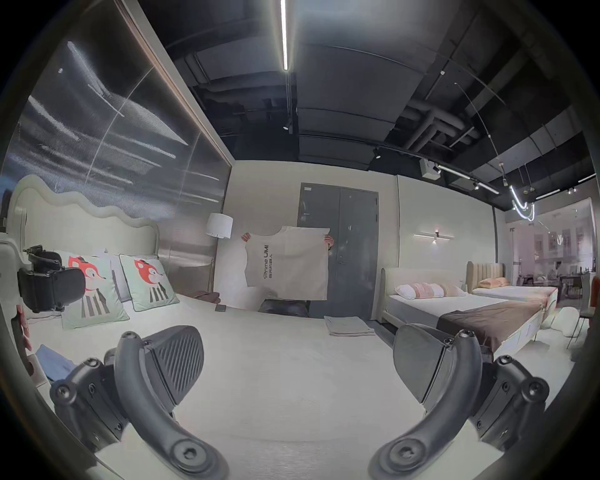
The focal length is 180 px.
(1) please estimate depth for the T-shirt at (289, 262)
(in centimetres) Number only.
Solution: 138.7
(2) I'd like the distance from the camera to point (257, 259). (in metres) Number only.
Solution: 1.383
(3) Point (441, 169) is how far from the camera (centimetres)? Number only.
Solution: 227.1
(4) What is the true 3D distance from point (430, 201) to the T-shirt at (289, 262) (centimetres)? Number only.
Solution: 342.4
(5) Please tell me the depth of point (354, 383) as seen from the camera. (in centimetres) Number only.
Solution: 48.9
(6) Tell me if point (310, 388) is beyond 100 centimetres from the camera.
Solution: No
